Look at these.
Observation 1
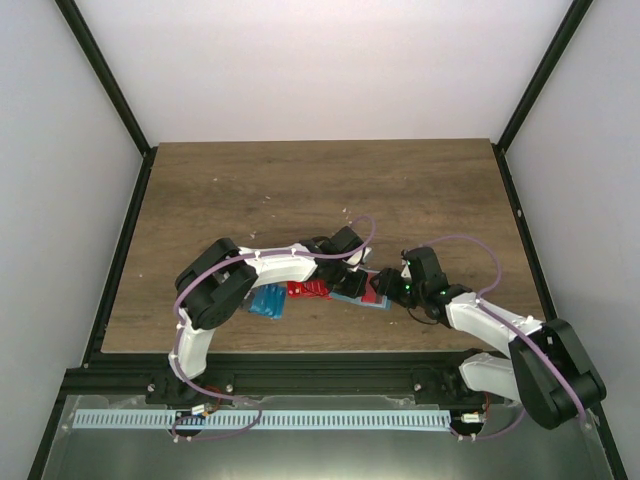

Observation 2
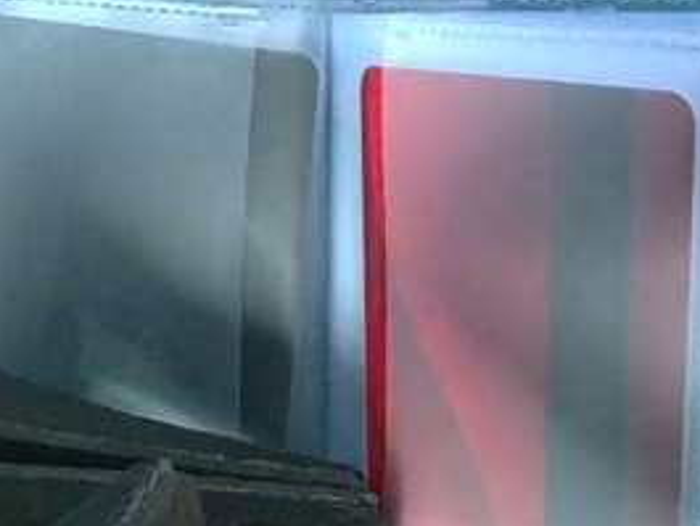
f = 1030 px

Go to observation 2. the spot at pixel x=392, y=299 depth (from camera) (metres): 0.127
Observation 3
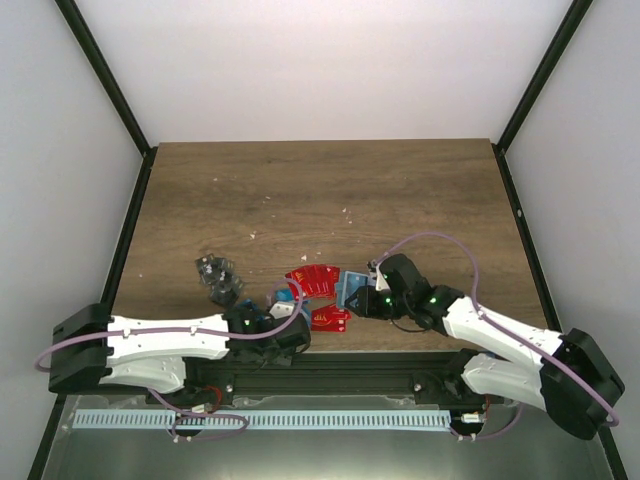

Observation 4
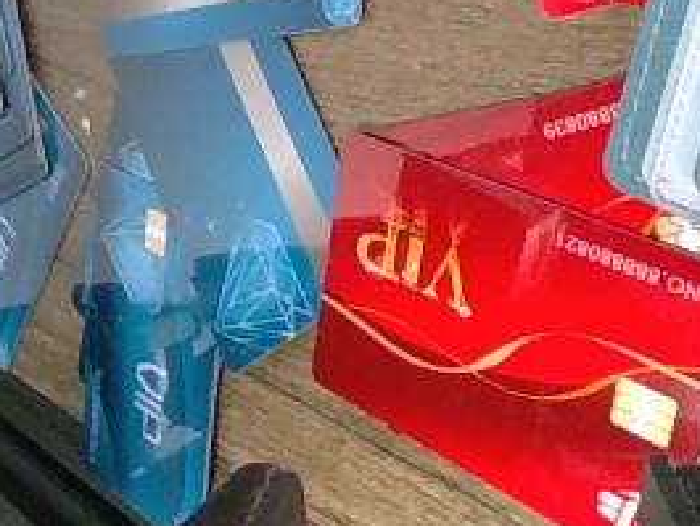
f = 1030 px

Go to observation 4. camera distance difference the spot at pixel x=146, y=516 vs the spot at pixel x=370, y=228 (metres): 0.072
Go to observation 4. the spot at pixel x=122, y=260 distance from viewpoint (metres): 0.268
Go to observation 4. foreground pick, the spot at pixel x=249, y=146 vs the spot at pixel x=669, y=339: spot at pixel x=669, y=339
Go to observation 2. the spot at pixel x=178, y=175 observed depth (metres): 0.143
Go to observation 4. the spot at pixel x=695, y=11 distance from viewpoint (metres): 0.133
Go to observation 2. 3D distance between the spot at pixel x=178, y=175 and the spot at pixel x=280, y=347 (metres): 0.027
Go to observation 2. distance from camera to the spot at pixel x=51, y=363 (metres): 0.154
